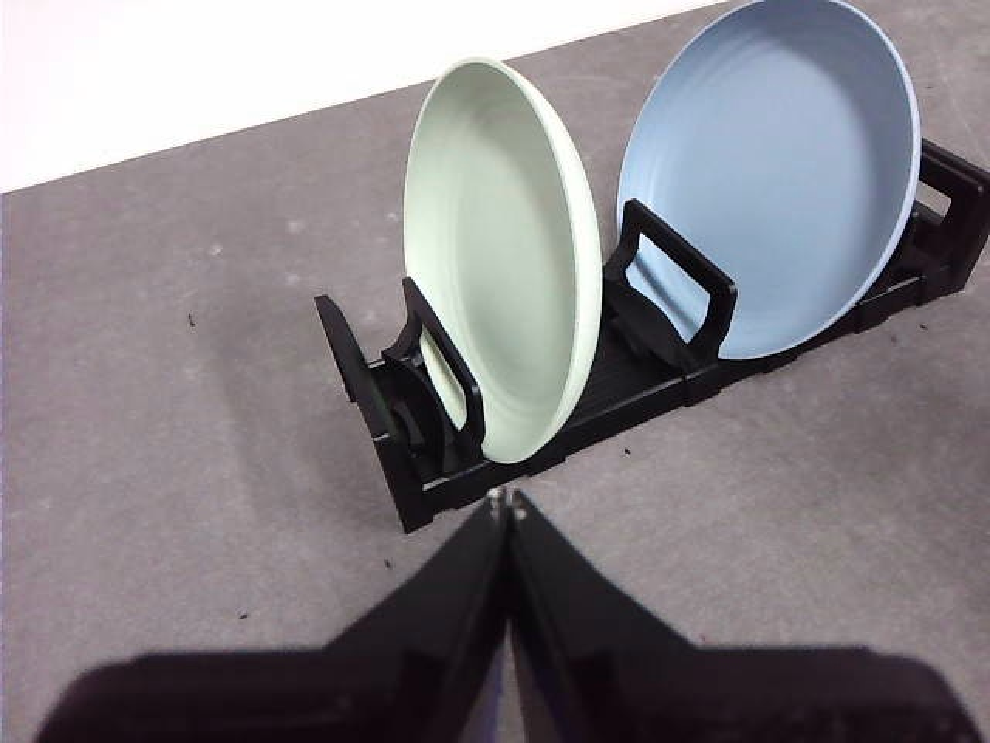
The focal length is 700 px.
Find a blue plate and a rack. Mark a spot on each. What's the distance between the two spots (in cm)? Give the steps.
Blue plate: pixel (775, 147), depth ≈ 42.4 cm
Rack: pixel (647, 372), depth ≈ 43.2 cm
Difference in the image plane ≈ 15.4 cm
Depth difference = 43.2 - 42.4 = 0.8 cm
Distance = sqrt(difference in the image plane^2 + depth difference^2) = sqrt(15.4^2 + 0.8^2) = 15.4 cm
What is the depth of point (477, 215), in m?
0.41
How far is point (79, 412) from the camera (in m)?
0.47
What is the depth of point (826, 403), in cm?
42.2
